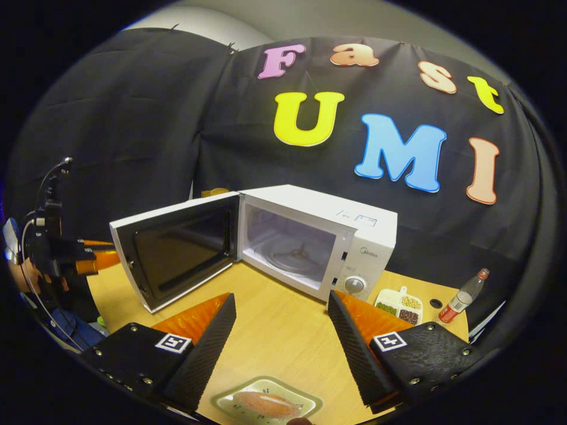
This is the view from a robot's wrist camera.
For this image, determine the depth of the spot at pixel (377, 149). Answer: 0.627 metres
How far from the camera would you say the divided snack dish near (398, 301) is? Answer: 0.422 metres
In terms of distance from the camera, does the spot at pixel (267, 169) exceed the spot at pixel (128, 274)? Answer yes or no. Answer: yes
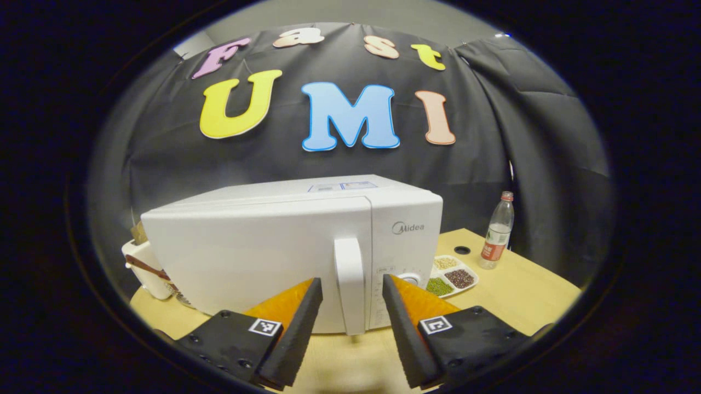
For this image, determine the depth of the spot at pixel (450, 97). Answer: 0.627 metres
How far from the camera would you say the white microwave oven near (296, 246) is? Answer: 0.150 metres
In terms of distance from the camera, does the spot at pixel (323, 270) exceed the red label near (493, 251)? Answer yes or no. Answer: no
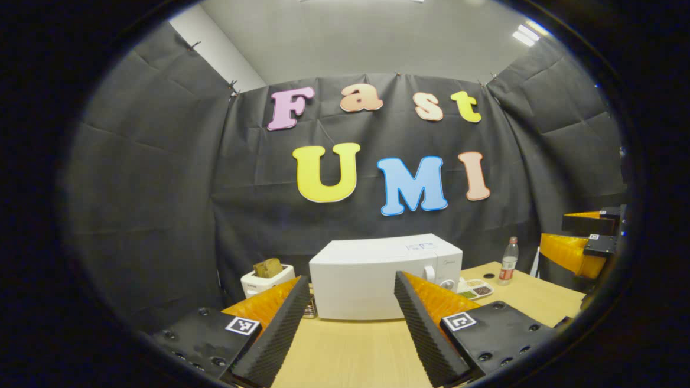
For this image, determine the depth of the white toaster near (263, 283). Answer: 0.502 metres
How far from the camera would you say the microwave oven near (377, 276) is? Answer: 0.465 metres
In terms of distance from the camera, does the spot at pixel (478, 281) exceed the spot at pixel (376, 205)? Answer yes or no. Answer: no
